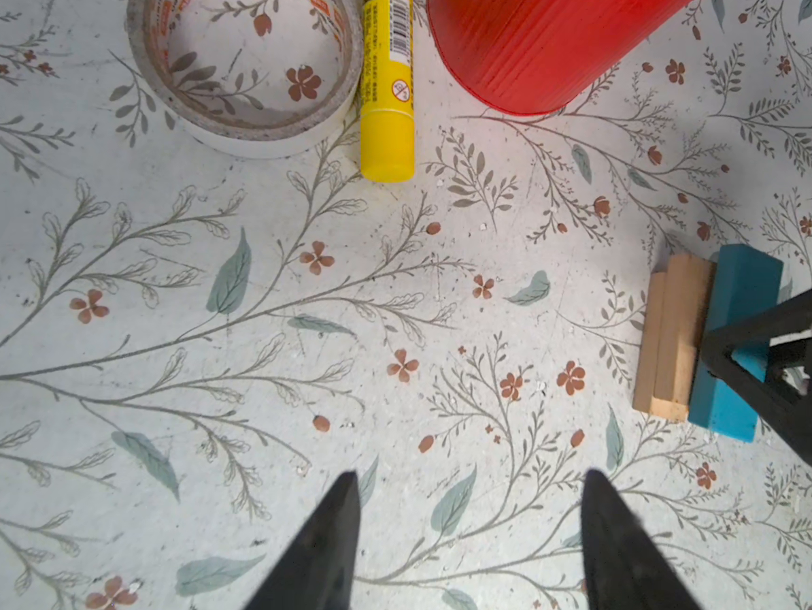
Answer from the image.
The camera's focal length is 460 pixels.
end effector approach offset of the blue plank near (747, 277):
143 mm
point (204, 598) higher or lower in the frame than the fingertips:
lower
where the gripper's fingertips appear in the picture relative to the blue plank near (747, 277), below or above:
below
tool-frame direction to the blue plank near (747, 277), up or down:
down
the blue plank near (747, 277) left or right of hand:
right
